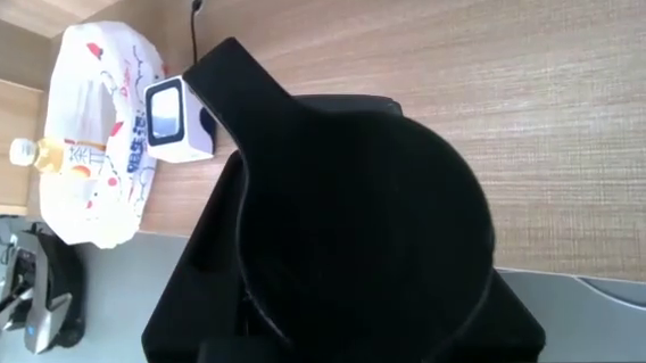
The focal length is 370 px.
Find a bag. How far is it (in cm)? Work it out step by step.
Pixel: (108, 65)
Opposite edges: (90, 241), (112, 22)
Size in pixels = sqrt((112 - 90)**2 + (241 - 22)**2) = 220 px
Actual size ~ 35.3 cm
Distance = focal length * actual size / size in pixels = 370 * 35.3 / 220 = 59.4 cm
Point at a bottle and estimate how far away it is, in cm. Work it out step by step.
Pixel: (68, 158)
Opposite edges: (54, 173), (59, 140)
Size in pixels = sqrt((59 - 54)**2 + (173 - 140)**2) = 33 px
Actual size ~ 5.5 cm
Distance = focal length * actual size / size in pixels = 370 * 5.5 / 33 = 61.7 cm
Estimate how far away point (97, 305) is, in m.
1.917
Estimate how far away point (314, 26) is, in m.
0.490
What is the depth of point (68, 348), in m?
1.988
